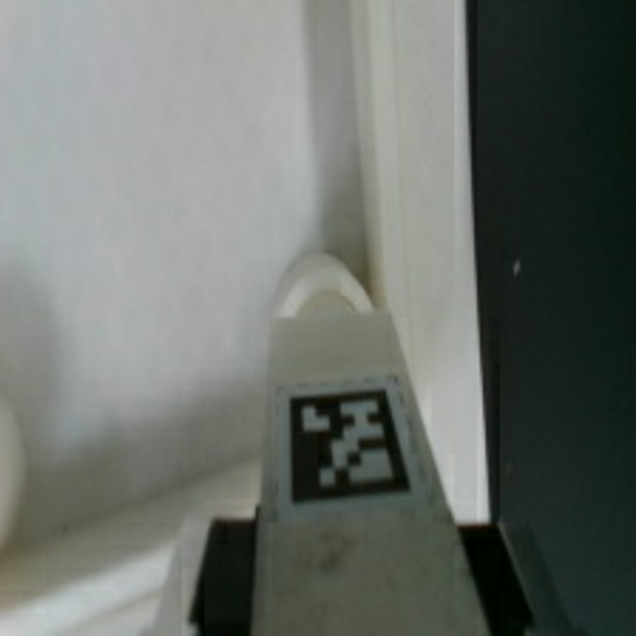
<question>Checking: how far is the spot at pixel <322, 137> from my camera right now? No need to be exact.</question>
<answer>~6 inches</answer>
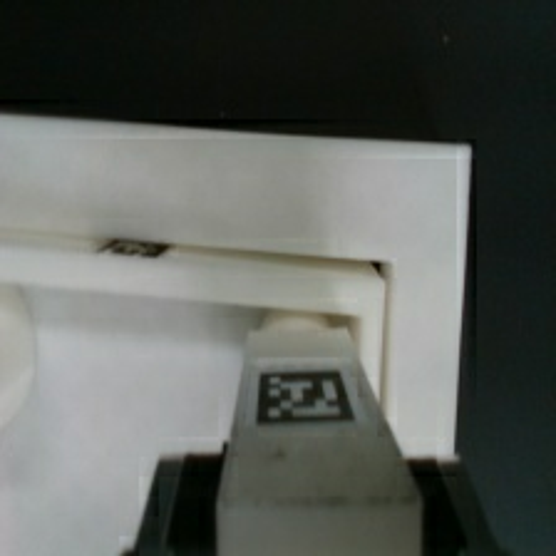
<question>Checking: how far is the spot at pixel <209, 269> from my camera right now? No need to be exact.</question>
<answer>~5 inches</answer>
